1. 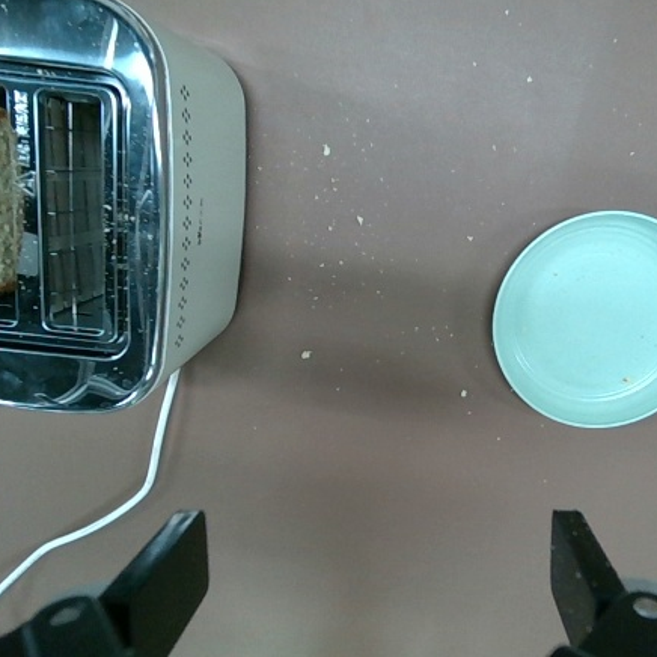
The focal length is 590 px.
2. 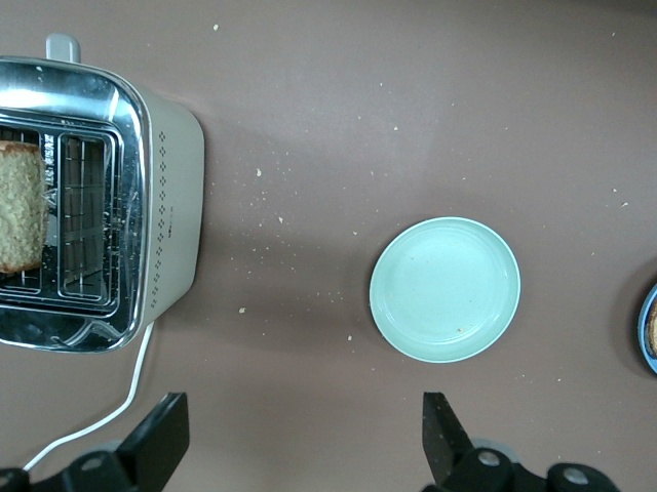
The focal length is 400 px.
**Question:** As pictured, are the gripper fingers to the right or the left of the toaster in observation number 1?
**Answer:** right

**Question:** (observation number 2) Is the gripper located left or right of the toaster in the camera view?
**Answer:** right

